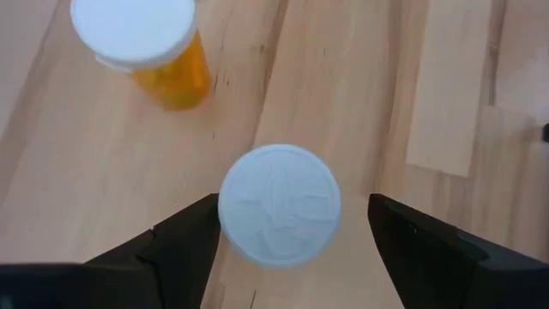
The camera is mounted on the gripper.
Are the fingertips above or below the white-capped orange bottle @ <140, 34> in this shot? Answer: Below.
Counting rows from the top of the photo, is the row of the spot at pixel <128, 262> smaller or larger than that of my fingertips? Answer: Larger.
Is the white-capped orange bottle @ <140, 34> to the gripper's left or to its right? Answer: Left.
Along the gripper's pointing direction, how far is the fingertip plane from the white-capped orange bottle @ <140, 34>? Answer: 1.6 centimeters.
